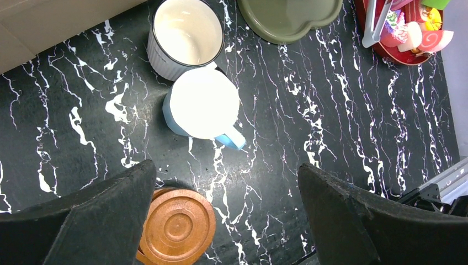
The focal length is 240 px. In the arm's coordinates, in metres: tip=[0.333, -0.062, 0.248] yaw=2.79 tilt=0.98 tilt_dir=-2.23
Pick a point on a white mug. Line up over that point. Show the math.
White mug: pixel (187, 33)
Spot straight below the gripper: (164, 150)
Gap right in the picture ≈ 0.013 m
Gap up in the picture ≈ 0.150 m
Picture right, in the arm's axes = (cos(yaw), sin(yaw)) = (cos(2.79), sin(2.79)) = (-0.939, 0.344)
Picture up, in the arm's axes = (-sin(yaw), cos(yaw)) = (-0.344, -0.939)
Move = gap right × picture right + gap up × picture up = 0.013 × (-0.939, 0.344) + 0.150 × (-0.344, -0.939) = (-0.064, -0.136) m
Goal = tip + move = (0.333, -0.062) + (-0.064, -0.136) = (0.269, -0.198) m
Length of the move = √((-0.064)² + (-0.136)²) = 0.150 m
Lined up already (within 0.02 m)? 0.150 ≥ 0.02, so no
